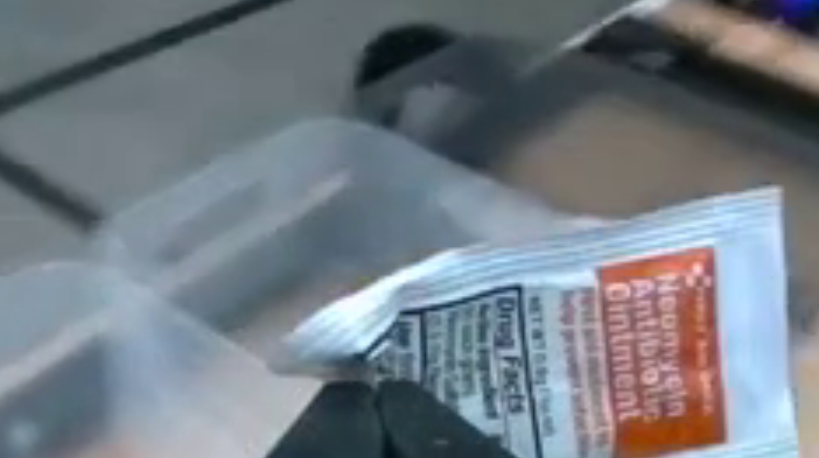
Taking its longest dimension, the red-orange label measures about 2.3 cm.
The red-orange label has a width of 1.3 cm.
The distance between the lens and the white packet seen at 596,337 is 13.1 cm.
